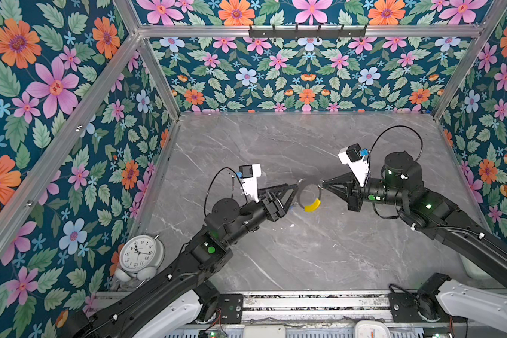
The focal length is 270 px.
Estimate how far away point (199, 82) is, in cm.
114.6
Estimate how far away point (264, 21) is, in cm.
93.8
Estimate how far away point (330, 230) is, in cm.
89.9
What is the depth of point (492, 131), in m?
0.937
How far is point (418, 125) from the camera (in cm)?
119.2
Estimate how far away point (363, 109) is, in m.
1.265
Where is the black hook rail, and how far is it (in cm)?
(274, 32), 94.0 cm
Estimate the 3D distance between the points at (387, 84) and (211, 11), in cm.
73.9
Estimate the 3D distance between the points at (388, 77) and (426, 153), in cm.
34.4
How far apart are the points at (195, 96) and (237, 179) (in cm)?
69.3
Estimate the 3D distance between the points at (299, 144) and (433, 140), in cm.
55.9
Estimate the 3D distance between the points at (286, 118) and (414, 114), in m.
0.582
